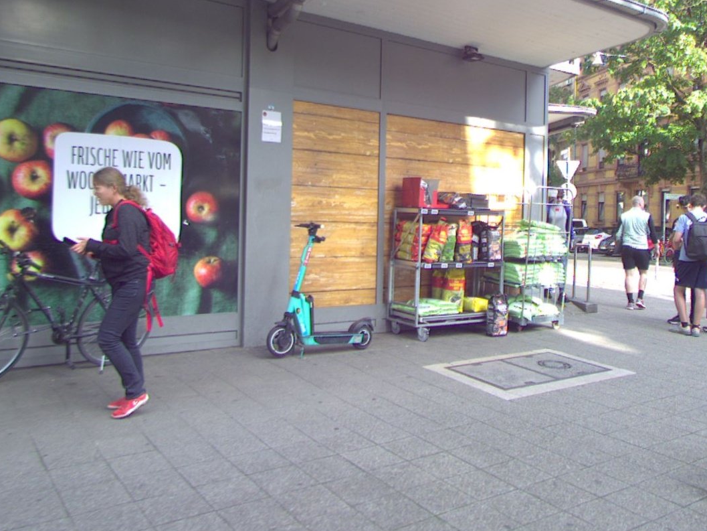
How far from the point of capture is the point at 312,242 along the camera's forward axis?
6.31 m

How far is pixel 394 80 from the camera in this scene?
25.0 ft

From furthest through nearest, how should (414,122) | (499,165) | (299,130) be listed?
(499,165) → (414,122) → (299,130)

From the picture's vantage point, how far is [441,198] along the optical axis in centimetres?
777

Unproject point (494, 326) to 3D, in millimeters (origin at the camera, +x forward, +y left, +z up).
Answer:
(7749, -1653, -679)

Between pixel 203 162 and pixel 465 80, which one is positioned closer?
pixel 203 162

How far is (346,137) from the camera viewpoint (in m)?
7.31

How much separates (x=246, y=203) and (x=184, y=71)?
1339 mm

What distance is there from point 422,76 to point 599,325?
12.6ft

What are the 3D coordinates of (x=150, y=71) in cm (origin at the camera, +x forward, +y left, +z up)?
(606, 187, 171)

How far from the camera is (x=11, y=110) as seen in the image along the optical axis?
18.0ft

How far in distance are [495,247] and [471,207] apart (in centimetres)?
53

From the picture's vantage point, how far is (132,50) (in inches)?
235

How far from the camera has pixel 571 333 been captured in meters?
7.99

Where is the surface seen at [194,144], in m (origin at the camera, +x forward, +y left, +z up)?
(6.35, 1.51, 1.11)

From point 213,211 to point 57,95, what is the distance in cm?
169

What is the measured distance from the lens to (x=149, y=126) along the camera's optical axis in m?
6.10

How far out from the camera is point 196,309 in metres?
6.46

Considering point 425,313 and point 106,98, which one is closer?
point 106,98

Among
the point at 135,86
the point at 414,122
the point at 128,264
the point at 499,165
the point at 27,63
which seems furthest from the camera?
the point at 499,165

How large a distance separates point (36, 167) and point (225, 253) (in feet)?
6.01

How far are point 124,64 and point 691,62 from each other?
2559 centimetres

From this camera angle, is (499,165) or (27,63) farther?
(499,165)
